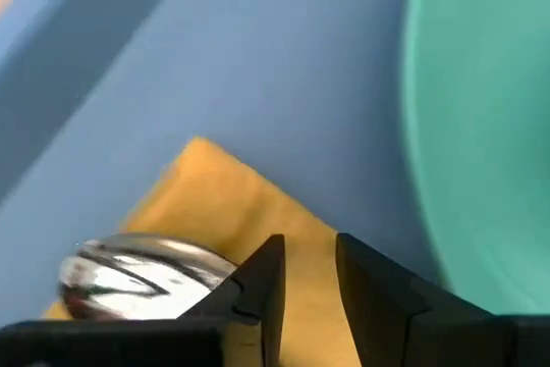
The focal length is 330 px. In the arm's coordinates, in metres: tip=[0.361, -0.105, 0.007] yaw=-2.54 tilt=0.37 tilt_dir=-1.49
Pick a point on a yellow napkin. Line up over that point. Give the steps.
Yellow napkin: pixel (223, 208)
Going straight down, the gripper lands at: (302, 241)
Offset right in the picture ≈ -0.027 m
Offset up in the picture ≈ 0.011 m
Picture right, in the arm's axes = (cos(yaw), sin(yaw)) = (cos(-2.54), sin(-2.54)) = (-0.824, -0.566)
Picture up, in the arm's axes = (-sin(yaw), cos(yaw)) = (0.566, -0.824)
Move = offset right * picture right + offset up * picture up = -0.027 * (-0.824, -0.566) + 0.011 * (0.566, -0.824) = (0.028, 0.006) m
New position = tip + move = (0.361, -0.105) + (0.028, 0.006) = (0.389, -0.099) m
Length of the move = sqrt(0.028^2 + 0.006^2) = 0.029 m
Lined up before moving (within 0.02 m)? 0.029 >= 0.02, so no
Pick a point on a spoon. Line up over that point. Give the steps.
Spoon: pixel (142, 270)
Going straight down, the gripper lands at: (302, 241)
Offset right in the picture ≈ -0.051 m
Offset up in the picture ≈ -0.006 m
Picture right, in the arm's axes = (cos(yaw), sin(yaw)) = (cos(-2.54), sin(-2.54)) = (-0.824, -0.566)
Picture up, in the arm's axes = (-sin(yaw), cos(yaw)) = (0.566, -0.824)
Move = offset right * picture right + offset up * picture up = -0.051 * (-0.824, -0.566) + (-0.006) * (0.566, -0.824) = (0.039, 0.034) m
New position = tip + move = (0.361, -0.105) + (0.039, 0.034) = (0.400, -0.071) m
Length of the move = sqrt(0.039^2 + 0.034^2) = 0.052 m
Lined up before moving (within 0.02 m)? 0.052 >= 0.02, so no
